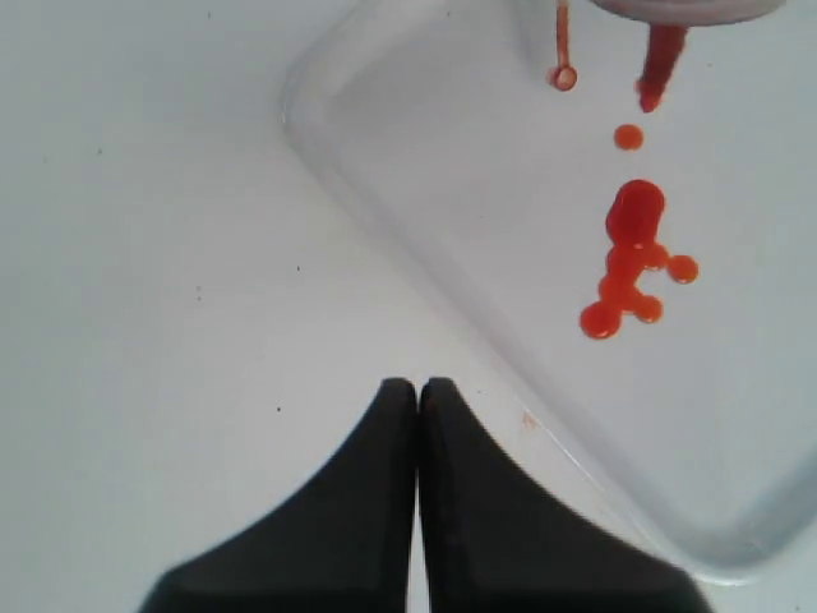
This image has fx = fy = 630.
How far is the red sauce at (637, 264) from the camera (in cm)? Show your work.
Physical size: about 3.2 cm
Endpoints: (607, 256), (693, 279)
Apparent size = sqrt((693 - 607)^2 + (279 - 256)^2) = 89 px
Depth = focal length * physical size / apparent size = 630 * 3.2 / 89 = 22.7 cm
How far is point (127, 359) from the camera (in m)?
0.260
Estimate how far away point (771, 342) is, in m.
0.230
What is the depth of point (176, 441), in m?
0.251
